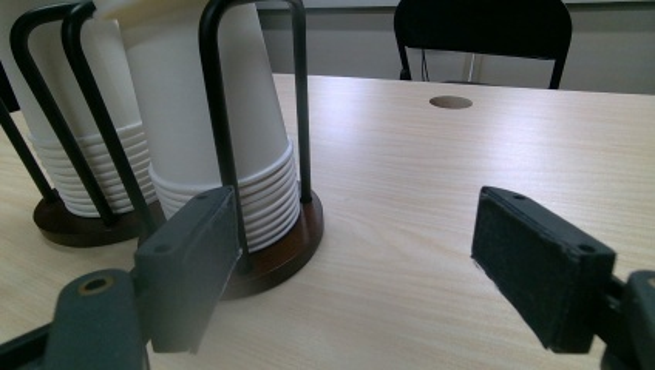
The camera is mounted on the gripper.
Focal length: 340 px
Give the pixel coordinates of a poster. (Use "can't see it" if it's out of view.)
can't see it
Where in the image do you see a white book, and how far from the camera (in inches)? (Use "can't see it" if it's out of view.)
can't see it
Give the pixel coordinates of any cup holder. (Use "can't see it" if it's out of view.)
(271, 247)
